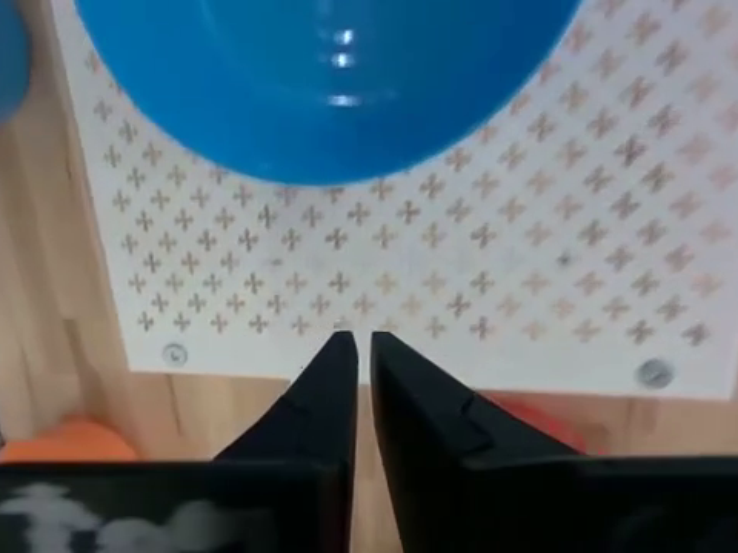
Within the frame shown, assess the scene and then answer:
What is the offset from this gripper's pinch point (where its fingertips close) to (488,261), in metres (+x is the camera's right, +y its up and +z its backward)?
(0.037, 0.023, -0.055)

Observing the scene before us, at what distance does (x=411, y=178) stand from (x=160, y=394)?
0.29 m

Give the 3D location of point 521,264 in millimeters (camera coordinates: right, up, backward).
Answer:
(48, 4, -164)

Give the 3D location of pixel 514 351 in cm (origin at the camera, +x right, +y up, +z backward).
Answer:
(4.8, -2.5, -17.3)

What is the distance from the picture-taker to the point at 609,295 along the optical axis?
0.534 feet

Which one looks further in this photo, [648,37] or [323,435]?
[648,37]

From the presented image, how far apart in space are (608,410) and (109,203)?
30.2 centimetres

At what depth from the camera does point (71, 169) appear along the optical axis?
32.2 centimetres

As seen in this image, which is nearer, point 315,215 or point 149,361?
point 315,215

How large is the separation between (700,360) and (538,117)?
91mm

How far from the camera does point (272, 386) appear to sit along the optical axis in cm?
34.9

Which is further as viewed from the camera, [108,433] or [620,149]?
[108,433]

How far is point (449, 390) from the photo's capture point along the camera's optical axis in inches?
3.09

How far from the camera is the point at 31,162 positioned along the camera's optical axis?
0.32 m

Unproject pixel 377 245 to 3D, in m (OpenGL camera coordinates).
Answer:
(0.002, 0.011, -0.169)

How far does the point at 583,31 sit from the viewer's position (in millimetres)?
142

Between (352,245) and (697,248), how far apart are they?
10.3 cm

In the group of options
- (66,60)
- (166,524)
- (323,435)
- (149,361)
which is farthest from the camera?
(149,361)

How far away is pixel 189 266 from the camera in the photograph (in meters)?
0.18

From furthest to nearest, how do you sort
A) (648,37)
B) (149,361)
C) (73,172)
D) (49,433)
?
(49,433), (73,172), (149,361), (648,37)

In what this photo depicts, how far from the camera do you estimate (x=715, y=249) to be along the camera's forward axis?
0.15 meters

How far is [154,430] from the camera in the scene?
379 millimetres

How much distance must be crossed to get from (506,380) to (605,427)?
7.33 inches

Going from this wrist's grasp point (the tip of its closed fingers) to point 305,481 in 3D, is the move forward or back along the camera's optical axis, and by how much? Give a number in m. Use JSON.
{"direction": "back", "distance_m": 0.075}

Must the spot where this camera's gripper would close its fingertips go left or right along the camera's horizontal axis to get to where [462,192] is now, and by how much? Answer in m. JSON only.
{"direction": "right", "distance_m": 0.028}

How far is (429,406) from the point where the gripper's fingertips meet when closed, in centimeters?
3.7

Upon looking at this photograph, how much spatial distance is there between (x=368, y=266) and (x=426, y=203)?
0.095 ft
